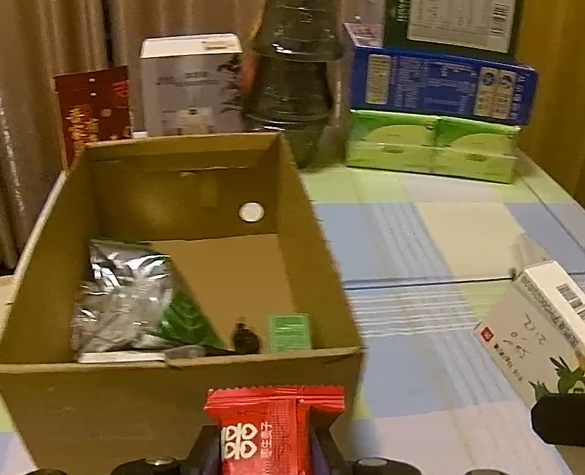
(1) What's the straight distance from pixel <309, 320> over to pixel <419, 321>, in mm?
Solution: 136 millimeters
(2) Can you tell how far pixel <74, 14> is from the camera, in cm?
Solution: 145.1 centimeters
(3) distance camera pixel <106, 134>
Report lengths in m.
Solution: 0.684 meters
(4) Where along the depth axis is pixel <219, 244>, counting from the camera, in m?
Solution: 0.593 meters
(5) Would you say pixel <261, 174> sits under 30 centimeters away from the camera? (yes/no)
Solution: No
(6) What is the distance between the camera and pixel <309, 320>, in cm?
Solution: 42.2 centimeters
